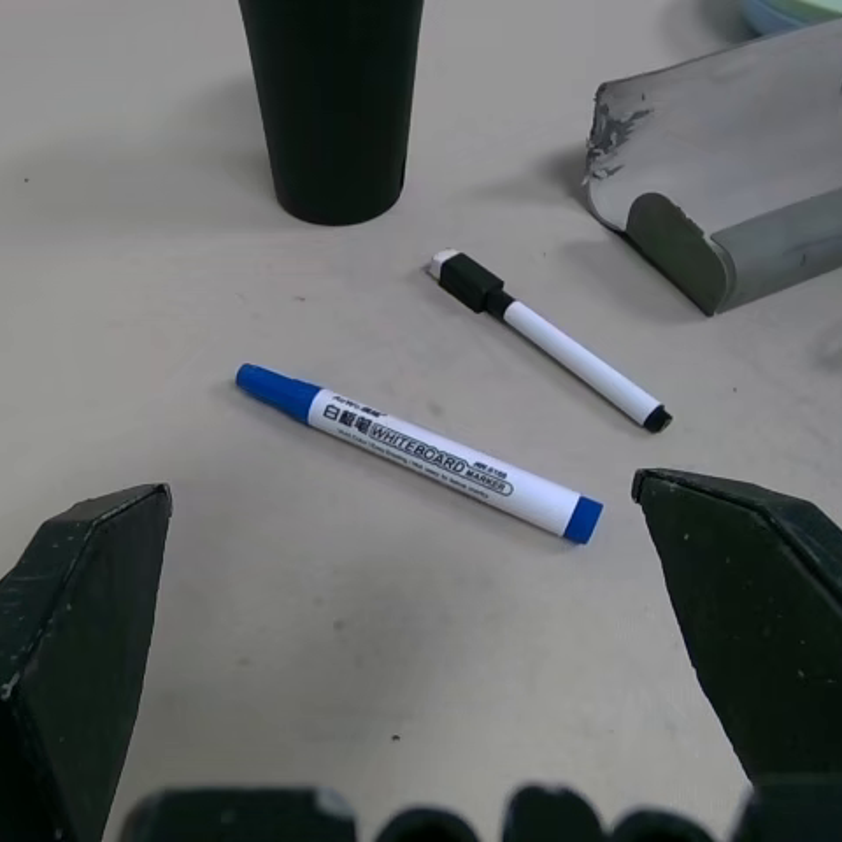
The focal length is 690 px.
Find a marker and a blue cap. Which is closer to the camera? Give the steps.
Marker: pixel (483, 478), depth ≈ 17.6 cm
Blue cap: pixel (292, 395), depth ≈ 19.6 cm
Compare the depths: 17.6 < 19.6
Answer: marker
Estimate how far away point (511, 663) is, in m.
0.156
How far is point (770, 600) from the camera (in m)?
0.074
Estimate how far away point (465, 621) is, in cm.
16.3
